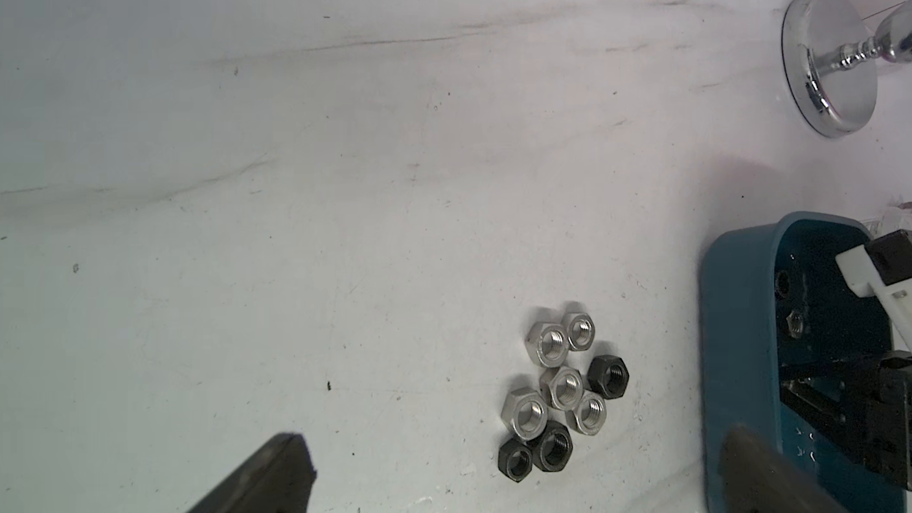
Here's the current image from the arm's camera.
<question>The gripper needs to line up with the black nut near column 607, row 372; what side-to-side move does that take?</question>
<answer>7.6 cm right.</answer>
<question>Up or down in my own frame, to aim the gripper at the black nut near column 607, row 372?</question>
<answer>Down.</answer>
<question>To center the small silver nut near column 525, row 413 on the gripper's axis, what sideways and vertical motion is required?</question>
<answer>1.9 cm right and 13.7 cm down.</answer>
